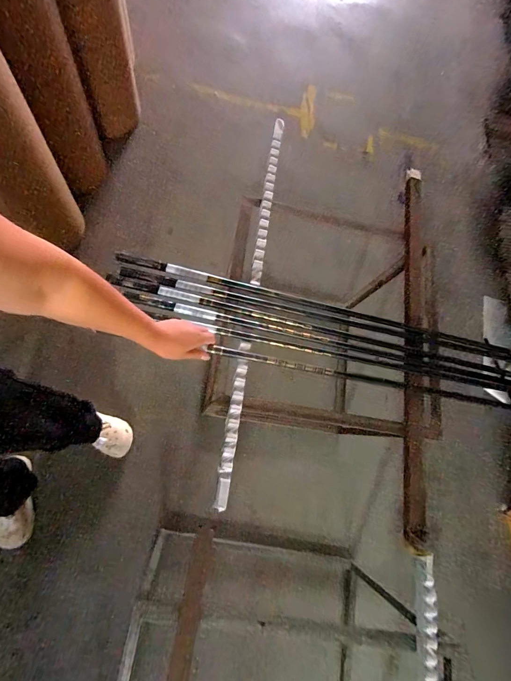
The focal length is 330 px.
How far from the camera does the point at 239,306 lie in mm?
721

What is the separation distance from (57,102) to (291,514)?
1707 millimetres

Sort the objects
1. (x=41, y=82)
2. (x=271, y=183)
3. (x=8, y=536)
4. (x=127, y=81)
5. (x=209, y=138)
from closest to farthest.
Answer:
(x=271, y=183) < (x=8, y=536) < (x=41, y=82) < (x=127, y=81) < (x=209, y=138)

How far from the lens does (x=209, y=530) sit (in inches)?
43.15

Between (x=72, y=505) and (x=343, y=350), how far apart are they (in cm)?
94.8

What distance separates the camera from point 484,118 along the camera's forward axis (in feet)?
6.054

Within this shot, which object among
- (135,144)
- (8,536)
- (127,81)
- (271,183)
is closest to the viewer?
(271,183)

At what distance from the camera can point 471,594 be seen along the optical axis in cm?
123.0

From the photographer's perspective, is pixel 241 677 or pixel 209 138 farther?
pixel 209 138

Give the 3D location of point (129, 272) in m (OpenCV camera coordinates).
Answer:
(-0.270, -0.146, 0.695)

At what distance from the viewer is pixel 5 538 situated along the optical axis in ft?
3.002

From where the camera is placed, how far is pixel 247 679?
110.1cm

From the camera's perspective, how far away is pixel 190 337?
58.0 centimetres

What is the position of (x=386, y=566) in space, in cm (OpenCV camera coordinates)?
(42.3, 73.1, 108.7)

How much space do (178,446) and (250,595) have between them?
50.3 centimetres

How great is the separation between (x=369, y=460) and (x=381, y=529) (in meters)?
0.237

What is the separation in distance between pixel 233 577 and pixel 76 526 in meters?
0.513

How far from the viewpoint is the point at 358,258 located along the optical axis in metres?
1.387

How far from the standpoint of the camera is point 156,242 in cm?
145.3

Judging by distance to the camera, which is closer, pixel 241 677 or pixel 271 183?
pixel 271 183

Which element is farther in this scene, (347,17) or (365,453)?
(347,17)

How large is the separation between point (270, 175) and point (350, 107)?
126.9 centimetres

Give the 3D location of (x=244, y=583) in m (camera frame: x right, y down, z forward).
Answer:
(-0.034, 0.755, 1.031)
